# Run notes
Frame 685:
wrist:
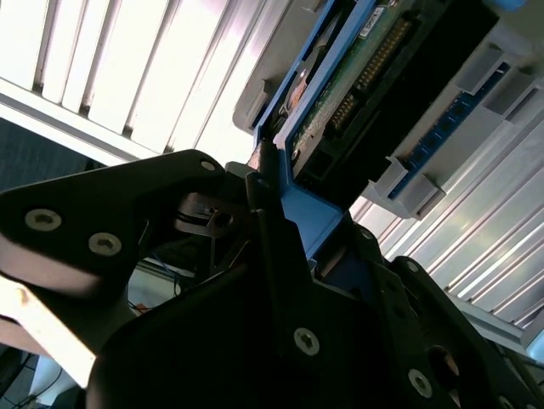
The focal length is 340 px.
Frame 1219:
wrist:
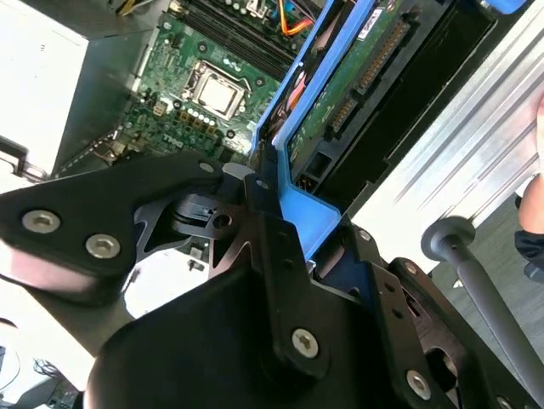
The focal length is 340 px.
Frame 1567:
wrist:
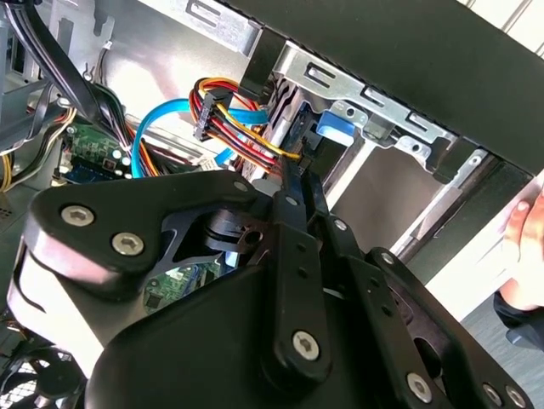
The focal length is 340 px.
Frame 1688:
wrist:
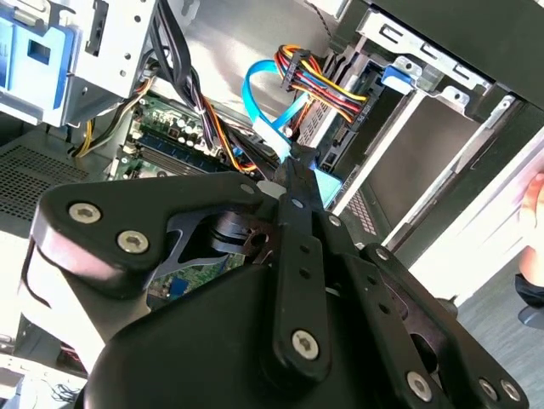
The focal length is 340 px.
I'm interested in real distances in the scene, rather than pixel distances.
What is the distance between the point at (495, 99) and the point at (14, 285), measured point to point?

~37.7 centimeters

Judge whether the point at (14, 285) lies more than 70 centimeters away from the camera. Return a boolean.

false

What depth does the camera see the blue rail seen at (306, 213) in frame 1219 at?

~12.9 centimeters

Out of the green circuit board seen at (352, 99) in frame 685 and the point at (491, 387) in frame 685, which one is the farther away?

the green circuit board seen at (352, 99) in frame 685

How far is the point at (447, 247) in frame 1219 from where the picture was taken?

~50.0 centimeters

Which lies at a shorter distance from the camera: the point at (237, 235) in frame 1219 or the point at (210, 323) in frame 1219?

the point at (210, 323) in frame 1219

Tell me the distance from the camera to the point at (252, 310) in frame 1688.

~7.5 centimeters

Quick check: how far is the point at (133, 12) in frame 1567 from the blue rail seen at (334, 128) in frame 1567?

~21.5 centimeters

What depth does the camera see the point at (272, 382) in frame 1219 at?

~6.1 centimeters

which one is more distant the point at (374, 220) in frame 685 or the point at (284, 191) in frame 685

the point at (374, 220) in frame 685

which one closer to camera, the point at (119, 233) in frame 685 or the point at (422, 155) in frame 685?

the point at (119, 233) in frame 685

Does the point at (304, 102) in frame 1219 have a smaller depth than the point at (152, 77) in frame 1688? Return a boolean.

true

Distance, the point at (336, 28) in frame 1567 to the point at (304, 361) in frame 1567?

~10.6 centimeters

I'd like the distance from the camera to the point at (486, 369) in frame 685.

~8.6 centimeters

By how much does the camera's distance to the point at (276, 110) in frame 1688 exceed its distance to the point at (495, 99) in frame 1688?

~17.4 centimeters

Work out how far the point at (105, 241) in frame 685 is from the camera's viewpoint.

~7.0 centimeters

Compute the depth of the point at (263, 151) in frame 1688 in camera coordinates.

~31.6 centimeters

